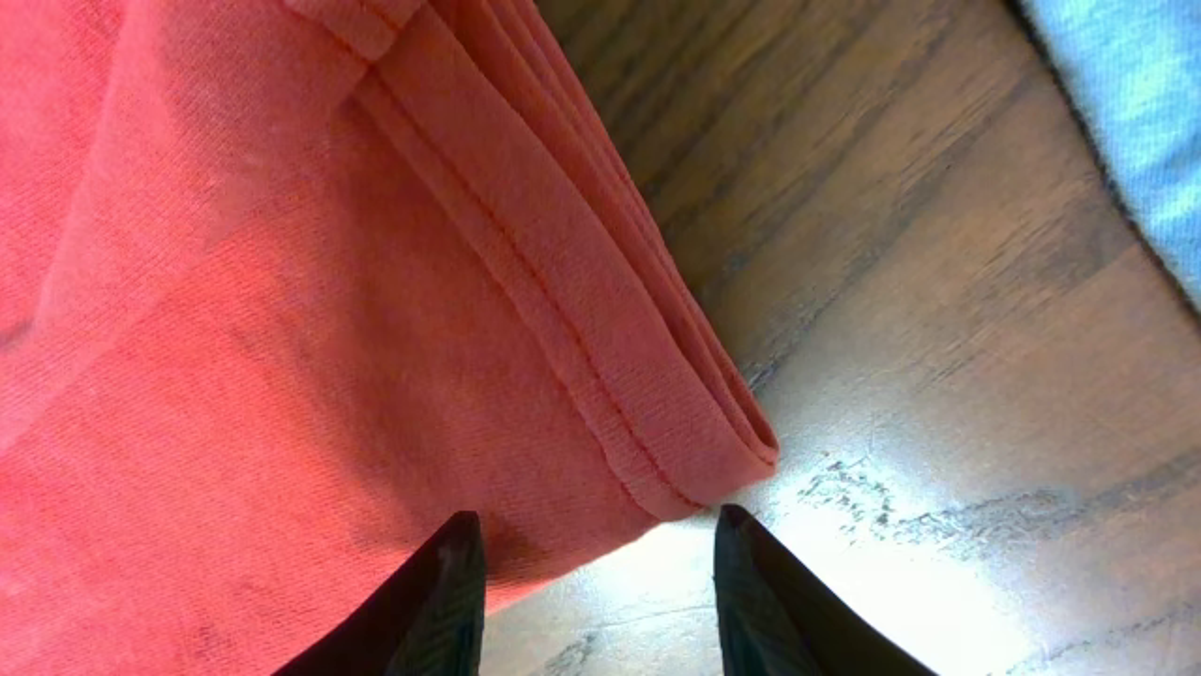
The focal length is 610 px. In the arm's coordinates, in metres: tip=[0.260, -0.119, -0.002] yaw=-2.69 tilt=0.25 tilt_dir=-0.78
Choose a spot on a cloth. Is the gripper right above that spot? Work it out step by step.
Cloth: at (357, 335)
Going straight down, the gripper lands at: (599, 525)
Error right in the image ≈ -0.041 m
Error up in the image ≈ 0.033 m
Image right, in the arm's axes = (cos(yaw), sin(yaw)) = (cos(-2.69), sin(-2.69)) = (-0.900, -0.436)
Image up, in the arm's axes = (-sin(yaw), cos(yaw)) = (0.436, -0.900)
Move = error right · image right + error up · image up = -0.041 · (-0.900, -0.436) + 0.033 · (0.436, -0.900) = (0.051, -0.012) m
Target = tip + move = (0.260, -0.119) + (0.051, -0.012) = (0.311, -0.131) m
Length of the move = √(0.051² + (-0.012)²) = 0.052 m
Lined up (within 0.02 m)? 0.052 ≥ 0.02, so no
